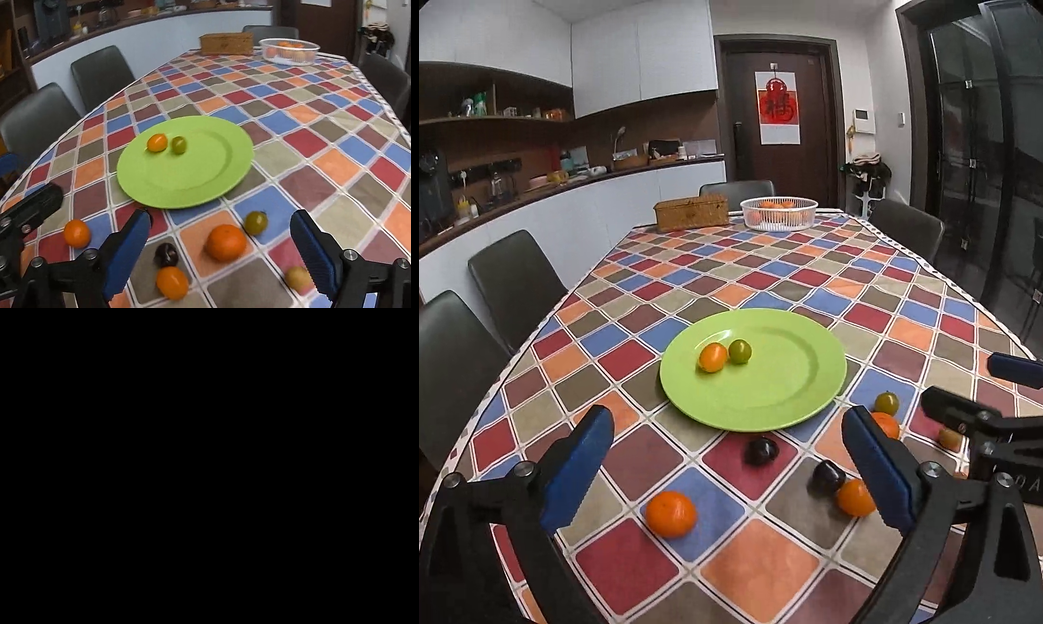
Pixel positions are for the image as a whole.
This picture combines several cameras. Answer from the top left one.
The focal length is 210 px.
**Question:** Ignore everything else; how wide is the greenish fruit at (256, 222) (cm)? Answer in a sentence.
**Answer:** The greenish fruit at (256, 222) measures 2.8 centimeters across.

